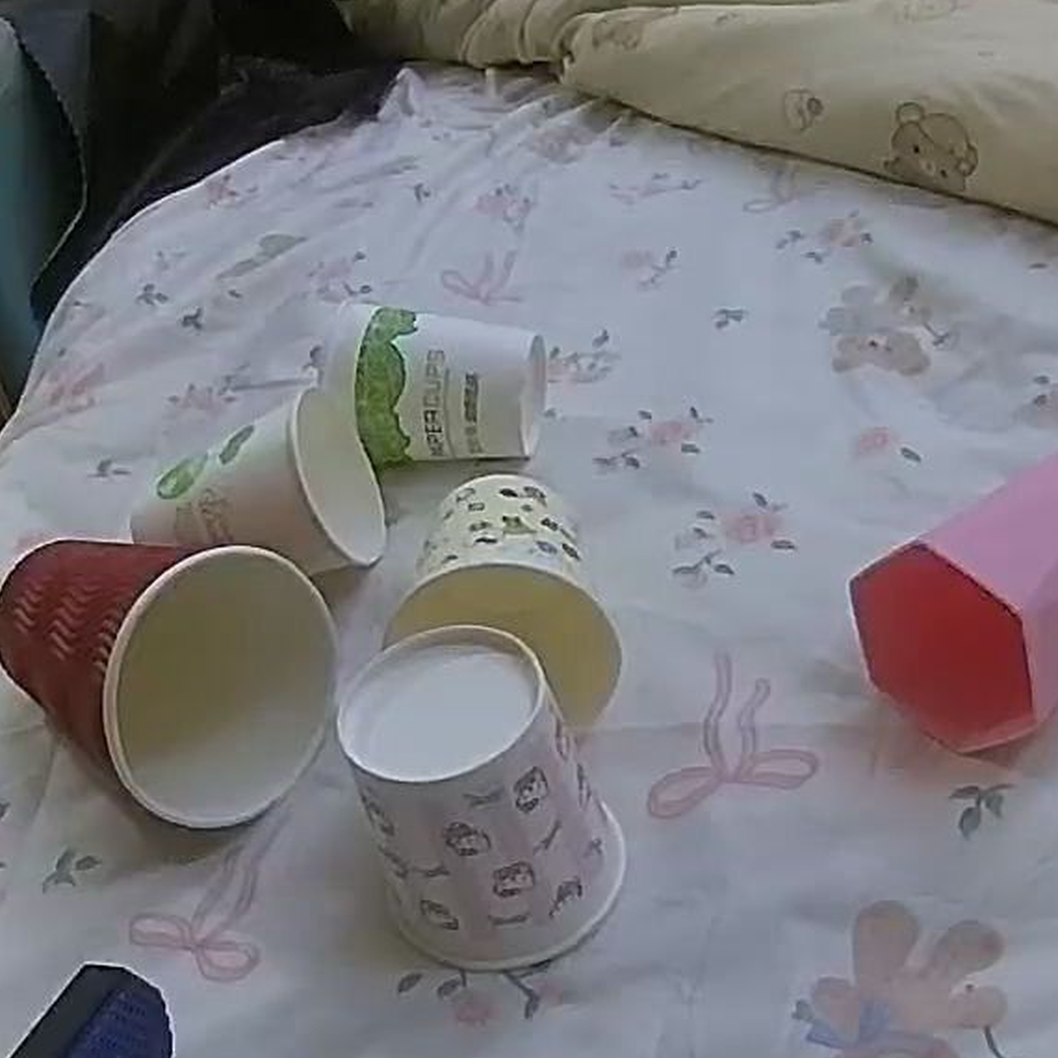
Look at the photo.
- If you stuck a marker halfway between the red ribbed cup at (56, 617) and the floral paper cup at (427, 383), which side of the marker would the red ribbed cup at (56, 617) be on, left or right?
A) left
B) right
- A
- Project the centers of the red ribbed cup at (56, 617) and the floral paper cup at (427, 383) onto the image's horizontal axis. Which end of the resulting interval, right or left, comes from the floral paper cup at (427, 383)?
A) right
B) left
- A
